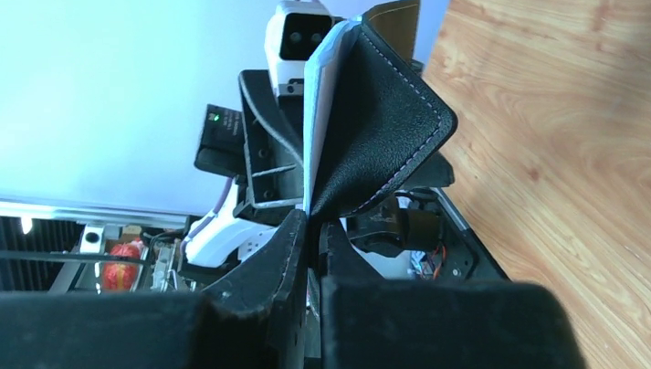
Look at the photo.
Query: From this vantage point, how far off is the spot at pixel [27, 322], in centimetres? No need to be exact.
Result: About 3 cm
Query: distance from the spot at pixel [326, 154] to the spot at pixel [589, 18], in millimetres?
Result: About 395 mm
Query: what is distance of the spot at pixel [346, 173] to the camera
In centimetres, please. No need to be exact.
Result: About 13 cm
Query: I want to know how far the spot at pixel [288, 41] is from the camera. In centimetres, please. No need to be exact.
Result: About 31 cm
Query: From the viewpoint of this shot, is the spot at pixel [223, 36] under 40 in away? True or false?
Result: True
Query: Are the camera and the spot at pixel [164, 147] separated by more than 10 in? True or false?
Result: True
